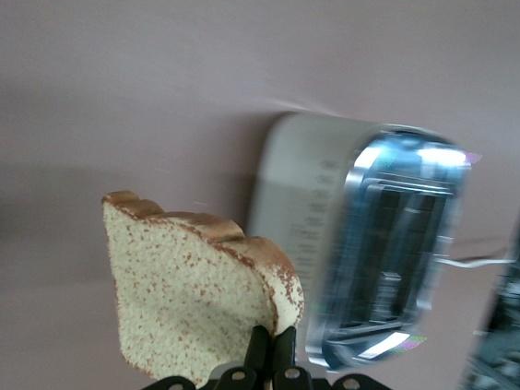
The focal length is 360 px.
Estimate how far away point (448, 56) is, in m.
0.540
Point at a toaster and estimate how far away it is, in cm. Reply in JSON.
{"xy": [357, 197], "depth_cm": 29.3}
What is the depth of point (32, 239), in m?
0.342
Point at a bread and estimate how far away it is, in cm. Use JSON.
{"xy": [195, 282], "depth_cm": 16.9}
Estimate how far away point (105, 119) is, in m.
0.342
